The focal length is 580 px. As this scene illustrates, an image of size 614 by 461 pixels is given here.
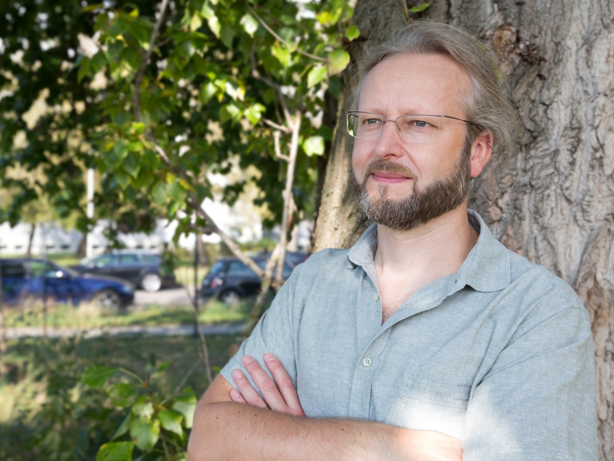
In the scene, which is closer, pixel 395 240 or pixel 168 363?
pixel 395 240

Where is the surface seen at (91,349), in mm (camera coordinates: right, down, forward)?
(-1919, 1063, 5124)

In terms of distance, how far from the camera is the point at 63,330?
7.39 meters

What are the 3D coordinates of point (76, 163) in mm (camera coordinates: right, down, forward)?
(-2880, -840, 7171)

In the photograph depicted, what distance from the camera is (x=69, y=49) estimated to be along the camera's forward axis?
6.35m

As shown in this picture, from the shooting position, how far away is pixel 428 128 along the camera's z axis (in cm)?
169

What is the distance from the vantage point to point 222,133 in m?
6.06

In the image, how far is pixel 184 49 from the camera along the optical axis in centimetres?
304

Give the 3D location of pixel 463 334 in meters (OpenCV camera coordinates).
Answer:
(0.40, 0.26, 1.49)

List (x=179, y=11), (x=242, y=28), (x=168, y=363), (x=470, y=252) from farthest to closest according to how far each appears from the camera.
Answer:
1. (x=179, y=11)
2. (x=242, y=28)
3. (x=168, y=363)
4. (x=470, y=252)

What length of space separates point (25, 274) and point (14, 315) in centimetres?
422

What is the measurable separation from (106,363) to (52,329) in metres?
4.21

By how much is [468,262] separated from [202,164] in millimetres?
3038

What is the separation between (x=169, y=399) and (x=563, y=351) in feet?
5.55

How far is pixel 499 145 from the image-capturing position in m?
1.89

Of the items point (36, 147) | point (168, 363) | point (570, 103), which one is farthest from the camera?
point (36, 147)

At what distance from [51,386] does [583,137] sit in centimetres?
391

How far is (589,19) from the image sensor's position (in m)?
1.92

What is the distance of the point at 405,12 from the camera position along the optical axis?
222 centimetres

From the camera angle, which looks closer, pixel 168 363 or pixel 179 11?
pixel 168 363

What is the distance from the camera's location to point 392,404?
4.93 ft

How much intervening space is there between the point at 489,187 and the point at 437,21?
24.9 inches

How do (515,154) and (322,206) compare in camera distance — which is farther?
(322,206)
